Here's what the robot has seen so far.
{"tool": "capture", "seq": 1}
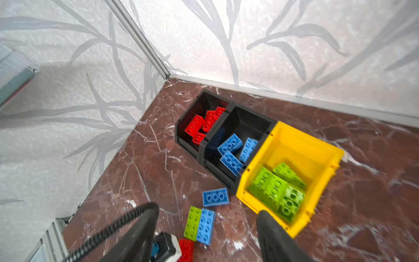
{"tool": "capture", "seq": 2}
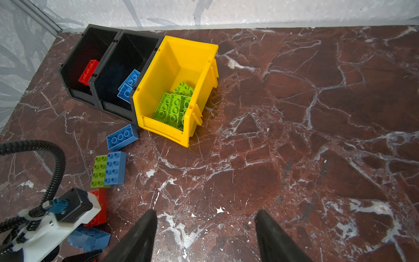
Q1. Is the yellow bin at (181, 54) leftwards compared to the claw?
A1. yes

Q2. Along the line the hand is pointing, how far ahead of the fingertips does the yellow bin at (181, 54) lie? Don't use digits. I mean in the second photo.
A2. twenty-nine centimetres

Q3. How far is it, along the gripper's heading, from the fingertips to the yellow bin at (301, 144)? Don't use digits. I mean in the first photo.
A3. twenty-one centimetres

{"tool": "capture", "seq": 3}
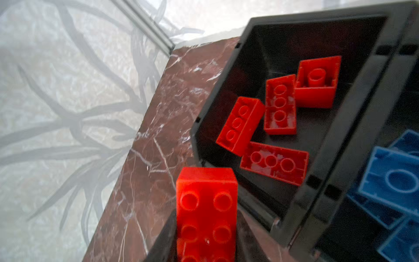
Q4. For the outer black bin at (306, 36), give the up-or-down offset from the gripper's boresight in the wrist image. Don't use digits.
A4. up by ten centimetres

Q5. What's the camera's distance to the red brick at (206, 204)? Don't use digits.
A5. seven centimetres

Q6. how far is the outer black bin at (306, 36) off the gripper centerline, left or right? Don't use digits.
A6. right by ten centimetres

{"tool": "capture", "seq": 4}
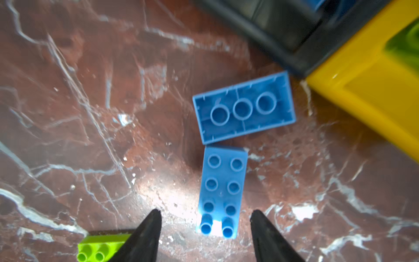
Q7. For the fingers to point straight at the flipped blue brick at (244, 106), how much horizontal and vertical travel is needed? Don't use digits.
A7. right by three centimetres, up by six centimetres

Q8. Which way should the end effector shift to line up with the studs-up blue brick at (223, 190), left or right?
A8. right

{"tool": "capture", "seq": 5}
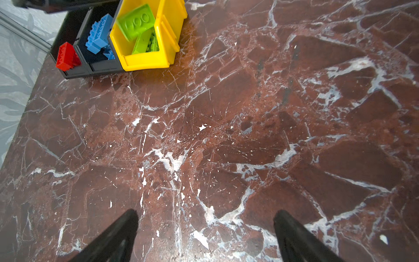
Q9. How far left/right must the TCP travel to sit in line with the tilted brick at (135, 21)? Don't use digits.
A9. left by fourteen centimetres

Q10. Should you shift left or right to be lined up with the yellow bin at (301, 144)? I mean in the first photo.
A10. right

